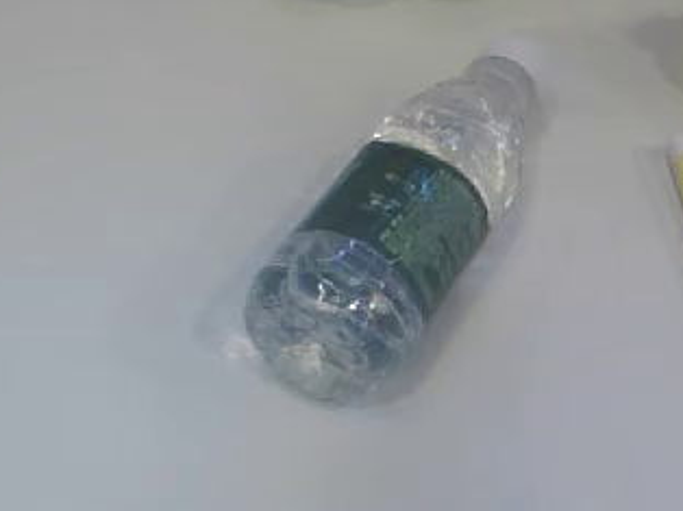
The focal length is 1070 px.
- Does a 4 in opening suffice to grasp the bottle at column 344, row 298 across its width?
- yep
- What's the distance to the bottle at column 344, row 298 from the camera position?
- 35.6 cm
